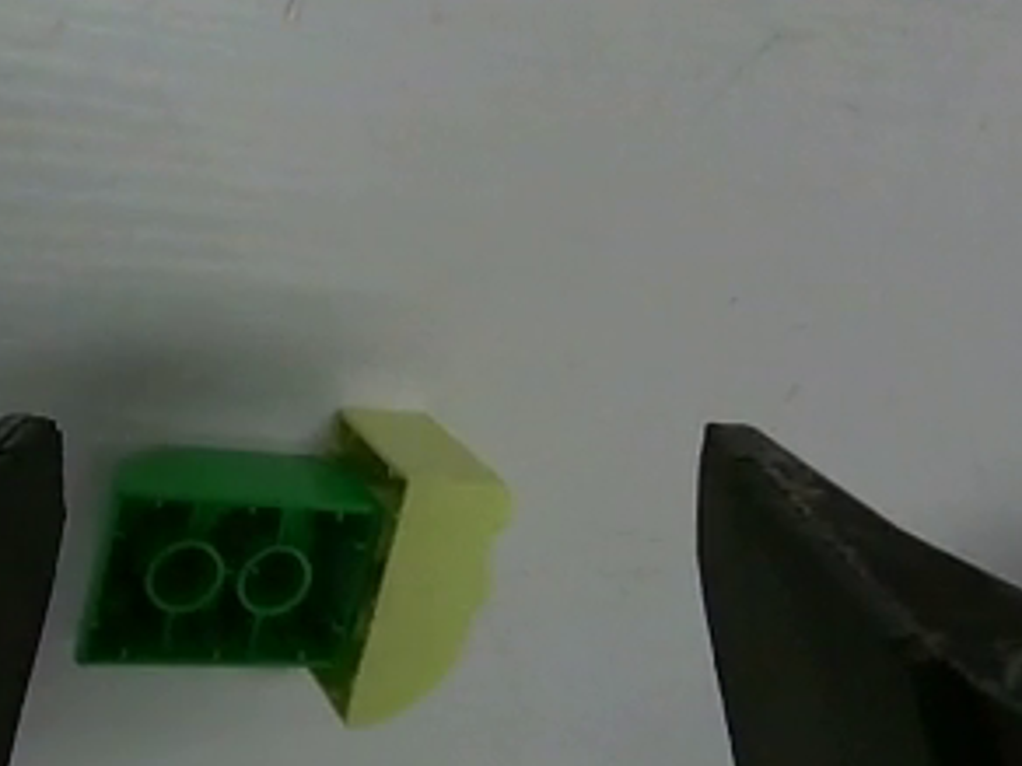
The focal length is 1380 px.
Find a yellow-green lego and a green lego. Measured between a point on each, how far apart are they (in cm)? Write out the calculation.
Yellow-green lego: at (421, 547), depth: about 23.2 cm
Green lego: at (211, 564), depth: about 22.9 cm
Offset across the image: about 3.5 cm
Depth offset = 23.2 - 22.9 = 0.3 cm
Straight-line distance = sqrt(offset across the image^2 + depth offset^2) = sqrt(3.5^2 + 0.3^2) = 3.5 cm
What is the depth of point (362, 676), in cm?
23.5
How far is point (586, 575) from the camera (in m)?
0.291
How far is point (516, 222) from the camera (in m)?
0.256
